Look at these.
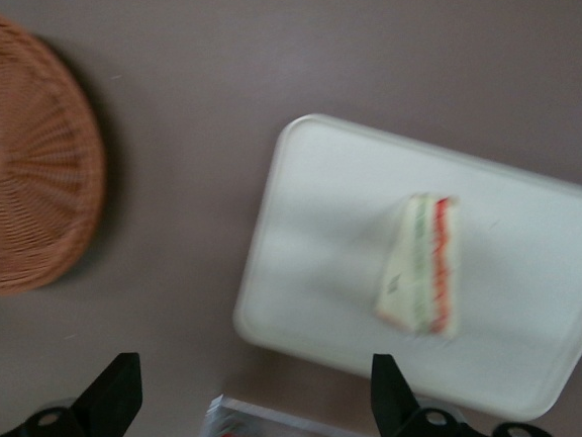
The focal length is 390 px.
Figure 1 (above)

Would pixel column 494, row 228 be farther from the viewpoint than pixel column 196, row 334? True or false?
False.

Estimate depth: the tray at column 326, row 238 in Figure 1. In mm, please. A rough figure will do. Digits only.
427

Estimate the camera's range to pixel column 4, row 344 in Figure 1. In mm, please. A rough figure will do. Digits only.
504

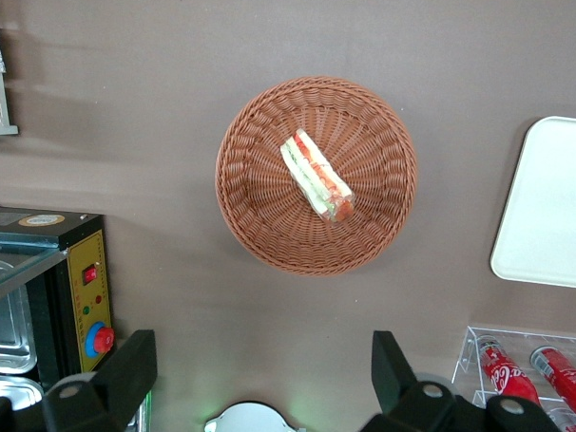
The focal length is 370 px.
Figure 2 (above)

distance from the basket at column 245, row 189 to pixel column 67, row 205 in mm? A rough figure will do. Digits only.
308

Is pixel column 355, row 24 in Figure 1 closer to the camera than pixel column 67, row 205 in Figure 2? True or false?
True.

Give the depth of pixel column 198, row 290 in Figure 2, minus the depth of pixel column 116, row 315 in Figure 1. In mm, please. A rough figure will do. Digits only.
177

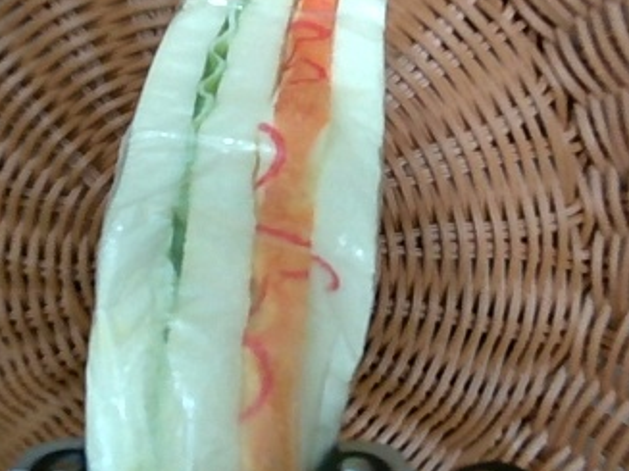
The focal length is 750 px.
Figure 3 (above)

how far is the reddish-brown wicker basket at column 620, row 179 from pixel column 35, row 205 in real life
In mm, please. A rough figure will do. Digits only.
164

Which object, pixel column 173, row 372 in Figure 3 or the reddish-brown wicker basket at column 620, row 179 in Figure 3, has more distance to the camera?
reddish-brown wicker basket at column 620, row 179 in Figure 3

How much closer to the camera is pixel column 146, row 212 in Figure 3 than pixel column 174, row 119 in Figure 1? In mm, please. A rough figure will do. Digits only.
291

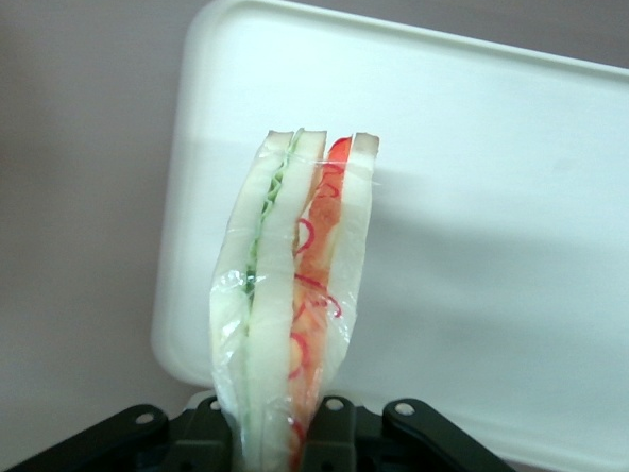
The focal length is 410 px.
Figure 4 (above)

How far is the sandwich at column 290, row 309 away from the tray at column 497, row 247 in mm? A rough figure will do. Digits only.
203

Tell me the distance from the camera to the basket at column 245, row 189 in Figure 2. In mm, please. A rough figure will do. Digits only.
587

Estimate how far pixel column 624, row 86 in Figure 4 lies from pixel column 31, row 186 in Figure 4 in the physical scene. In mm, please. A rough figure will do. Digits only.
395

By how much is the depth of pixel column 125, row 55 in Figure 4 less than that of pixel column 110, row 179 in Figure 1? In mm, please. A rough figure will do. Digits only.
170

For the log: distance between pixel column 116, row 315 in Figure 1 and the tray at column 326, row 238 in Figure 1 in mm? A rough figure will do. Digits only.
278

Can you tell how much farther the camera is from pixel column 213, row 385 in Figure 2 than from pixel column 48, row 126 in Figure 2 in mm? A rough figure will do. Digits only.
117

